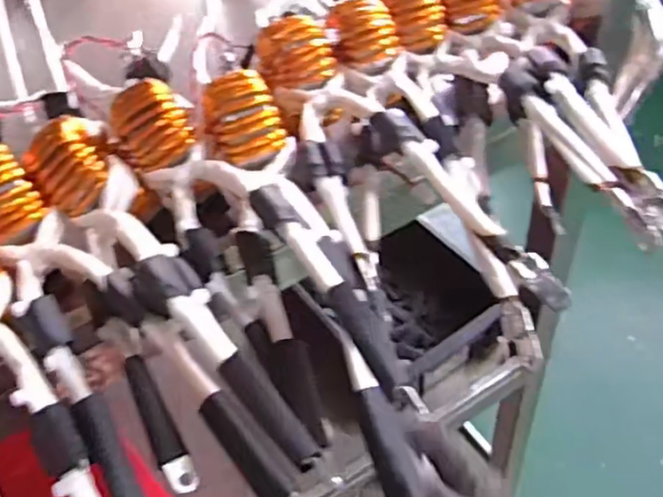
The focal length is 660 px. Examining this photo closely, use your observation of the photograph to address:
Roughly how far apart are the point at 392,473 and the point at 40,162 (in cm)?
27.2

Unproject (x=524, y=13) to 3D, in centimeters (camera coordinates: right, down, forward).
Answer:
(14.0, -17.0, 47.8)

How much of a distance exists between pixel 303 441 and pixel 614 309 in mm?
1676

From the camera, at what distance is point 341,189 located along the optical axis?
0.387m

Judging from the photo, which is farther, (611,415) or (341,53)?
(611,415)

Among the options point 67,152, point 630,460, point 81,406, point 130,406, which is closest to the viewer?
point 81,406

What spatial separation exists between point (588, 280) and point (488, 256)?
1.566 m

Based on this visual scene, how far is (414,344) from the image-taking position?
80.1cm

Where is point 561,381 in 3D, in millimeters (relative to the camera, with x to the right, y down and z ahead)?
(467, 270, 1338)

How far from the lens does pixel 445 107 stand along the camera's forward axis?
0.422 metres

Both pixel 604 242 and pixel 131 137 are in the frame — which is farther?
pixel 604 242

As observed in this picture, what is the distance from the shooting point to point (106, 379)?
605 millimetres

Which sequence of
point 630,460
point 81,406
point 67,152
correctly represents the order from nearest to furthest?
point 81,406, point 67,152, point 630,460

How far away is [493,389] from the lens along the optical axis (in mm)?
764

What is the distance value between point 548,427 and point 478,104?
3.513ft

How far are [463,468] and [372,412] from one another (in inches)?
4.37

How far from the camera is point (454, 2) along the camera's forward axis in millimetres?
481

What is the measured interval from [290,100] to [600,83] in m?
0.196

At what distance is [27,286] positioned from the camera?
357 millimetres

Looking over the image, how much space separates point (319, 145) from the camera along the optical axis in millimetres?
404

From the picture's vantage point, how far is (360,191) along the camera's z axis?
15.45 inches

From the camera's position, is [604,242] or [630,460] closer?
[630,460]

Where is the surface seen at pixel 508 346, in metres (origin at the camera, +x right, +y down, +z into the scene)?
(0.214, 0.119, 0.798)
